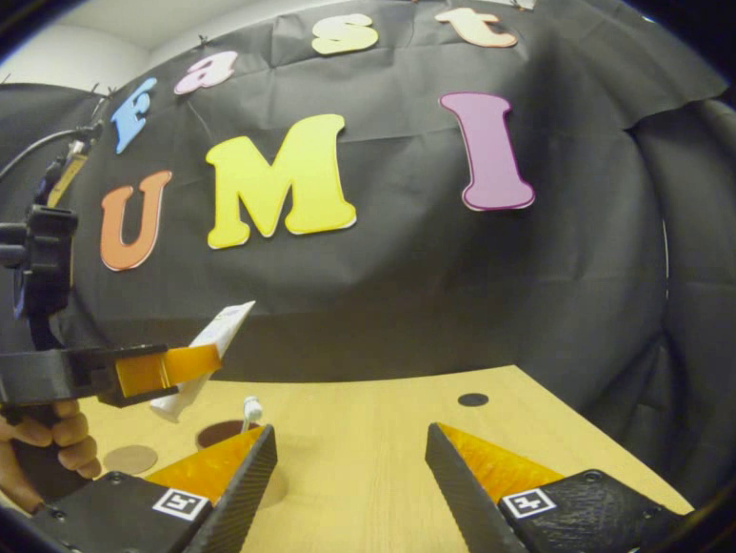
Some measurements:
Range to the surface at [142, 465]? Roughly is fine.
Answer: I'd estimate 0.25 m.
Which one is more in the foreground, the surface at [124, 440] or the surface at [311, 235]?
Answer: The surface at [124, 440], by the look of it.
How far off is the surface at [212, 169] from whoever took this picture? Roughly is fine.
Answer: I'd say 0.65 m.
What's the distance from my viewpoint to the surface at [449, 307]? Roughly is fine.
Answer: That's 0.59 m.
How far are the surface at [265, 149] and the surface at [449, 307] from each other? Roughly is fine.
Answer: It comes to 0.58 m.
